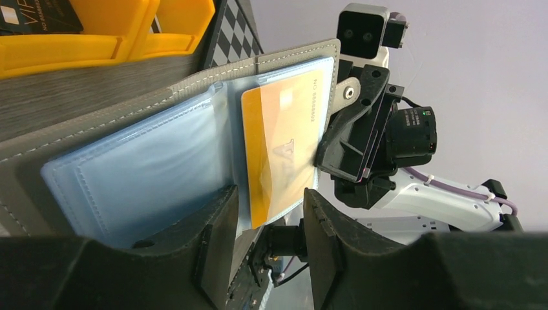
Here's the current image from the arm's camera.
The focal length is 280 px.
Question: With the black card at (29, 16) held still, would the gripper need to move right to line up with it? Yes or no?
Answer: No.

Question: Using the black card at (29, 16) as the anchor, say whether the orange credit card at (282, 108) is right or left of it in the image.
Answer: right

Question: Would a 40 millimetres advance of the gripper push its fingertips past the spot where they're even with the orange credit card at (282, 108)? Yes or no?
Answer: Yes.

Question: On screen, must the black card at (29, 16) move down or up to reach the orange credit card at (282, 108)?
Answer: down

